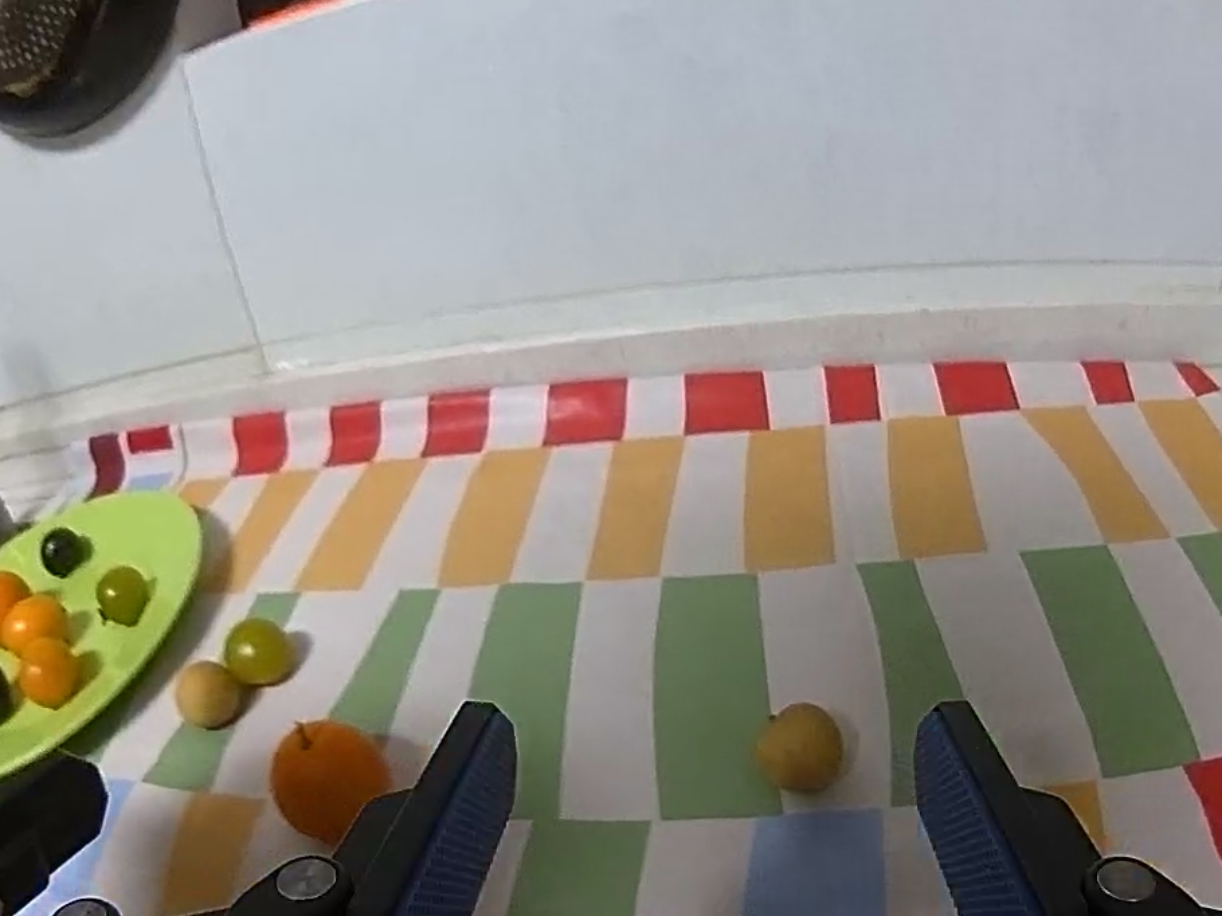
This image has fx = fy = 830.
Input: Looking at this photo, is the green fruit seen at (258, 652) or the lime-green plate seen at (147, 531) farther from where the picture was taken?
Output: The lime-green plate.
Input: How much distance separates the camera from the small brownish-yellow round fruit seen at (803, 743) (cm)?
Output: Approximately 23.4 cm.
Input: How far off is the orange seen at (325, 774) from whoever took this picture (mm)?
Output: Approximately 219 mm.
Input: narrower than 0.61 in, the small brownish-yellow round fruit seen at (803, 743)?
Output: No.
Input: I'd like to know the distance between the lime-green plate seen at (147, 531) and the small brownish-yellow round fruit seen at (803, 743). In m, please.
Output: Approximately 0.367 m.
